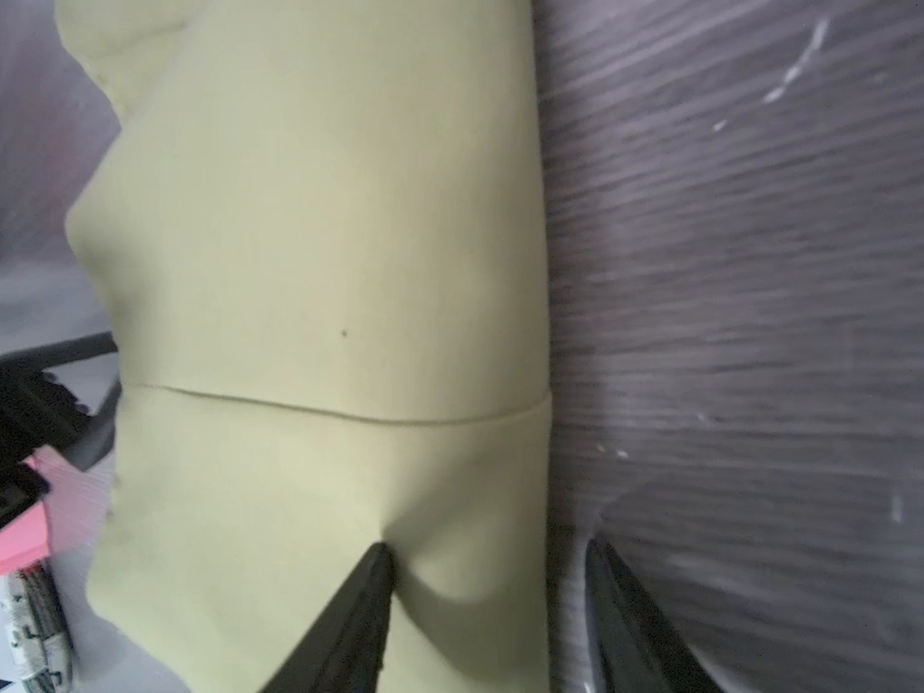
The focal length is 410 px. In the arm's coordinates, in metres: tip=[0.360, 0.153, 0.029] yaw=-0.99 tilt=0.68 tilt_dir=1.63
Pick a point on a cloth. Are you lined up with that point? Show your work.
Cloth: pixel (309, 223)
Going straight down, the gripper lands at: (488, 562)
Offset right in the picture ≈ -0.034 m
Offset up in the picture ≈ 0.071 m
Picture right, in the arm's axes = (cos(yaw), sin(yaw)) = (cos(-0.99), sin(-0.99)) = (0.549, -0.836)
Picture up, in the arm's axes = (-sin(yaw), cos(yaw)) = (0.836, 0.549)
Move = offset right · picture right + offset up · picture up = -0.034 · (0.549, -0.836) + 0.071 · (0.836, 0.549) = (0.041, 0.067) m
Target = tip + move = (0.360, 0.153) + (0.041, 0.067) = (0.401, 0.220) m
Distance to move = √(0.041² + 0.067²) = 0.079 m
Lined up (within 0.02 m)? 0.079 ≥ 0.02, so no
